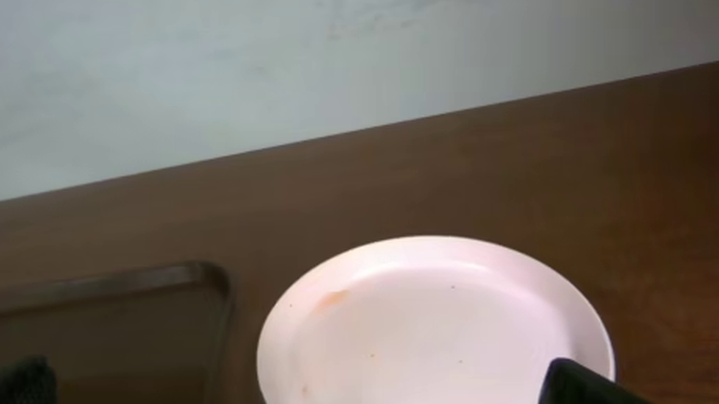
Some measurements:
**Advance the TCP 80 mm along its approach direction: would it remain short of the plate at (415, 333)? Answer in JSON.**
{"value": true}

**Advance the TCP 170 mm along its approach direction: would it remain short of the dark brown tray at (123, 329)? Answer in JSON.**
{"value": true}

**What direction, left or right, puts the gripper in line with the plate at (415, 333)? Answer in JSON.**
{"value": "right"}

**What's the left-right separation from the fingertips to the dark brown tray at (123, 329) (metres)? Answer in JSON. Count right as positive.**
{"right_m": -0.13}

